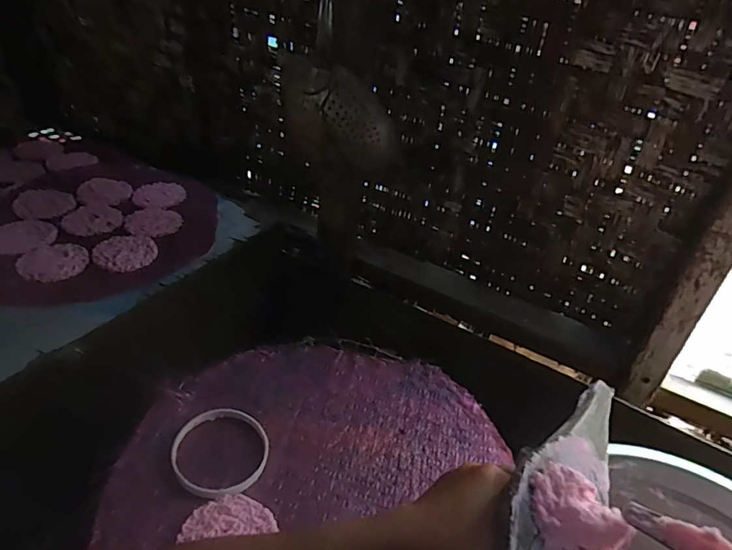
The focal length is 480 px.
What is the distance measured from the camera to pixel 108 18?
3.244ft

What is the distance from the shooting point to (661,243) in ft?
2.210

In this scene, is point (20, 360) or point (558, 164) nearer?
point (20, 360)

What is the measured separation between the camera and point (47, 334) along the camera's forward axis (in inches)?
19.94

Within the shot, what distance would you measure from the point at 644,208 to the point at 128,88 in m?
1.131

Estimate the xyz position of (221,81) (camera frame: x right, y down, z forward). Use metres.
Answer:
(-0.282, -0.378, 0.938)

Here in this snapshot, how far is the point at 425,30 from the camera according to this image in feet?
2.324

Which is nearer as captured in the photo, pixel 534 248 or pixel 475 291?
pixel 534 248

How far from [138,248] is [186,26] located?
0.496 metres

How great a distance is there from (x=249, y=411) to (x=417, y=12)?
596mm

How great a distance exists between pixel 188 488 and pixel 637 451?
509 millimetres

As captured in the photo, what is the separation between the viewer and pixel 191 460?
45.0cm

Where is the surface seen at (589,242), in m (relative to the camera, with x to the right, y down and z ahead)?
(0.343, -0.051, 0.736)

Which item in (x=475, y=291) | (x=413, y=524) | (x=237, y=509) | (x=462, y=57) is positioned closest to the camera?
(x=413, y=524)

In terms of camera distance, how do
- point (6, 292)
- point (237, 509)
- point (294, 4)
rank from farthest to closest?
point (294, 4) > point (6, 292) > point (237, 509)

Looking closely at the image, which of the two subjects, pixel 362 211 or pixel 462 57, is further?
pixel 362 211

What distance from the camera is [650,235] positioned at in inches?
26.69

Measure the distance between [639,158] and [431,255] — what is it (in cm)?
38.2

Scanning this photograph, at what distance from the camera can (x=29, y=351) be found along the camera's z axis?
489 millimetres

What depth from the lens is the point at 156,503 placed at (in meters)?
0.412

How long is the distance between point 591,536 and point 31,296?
63.6cm

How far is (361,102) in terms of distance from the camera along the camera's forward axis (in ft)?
1.969

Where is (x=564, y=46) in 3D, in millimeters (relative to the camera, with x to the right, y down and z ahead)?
(263, -303, 638)
